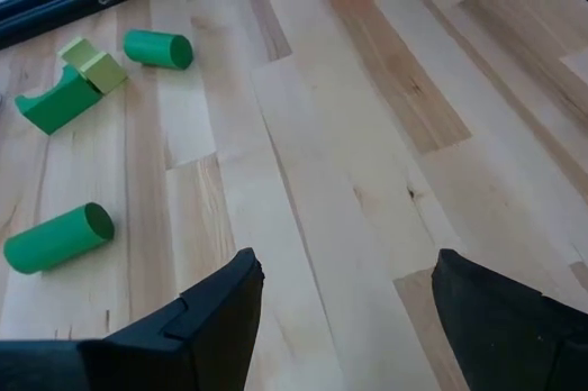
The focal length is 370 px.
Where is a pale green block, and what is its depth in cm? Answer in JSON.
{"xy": [102, 71], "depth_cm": 34.3}
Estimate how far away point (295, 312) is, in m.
0.213
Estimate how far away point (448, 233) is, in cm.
21.7
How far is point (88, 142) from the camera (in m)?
0.327
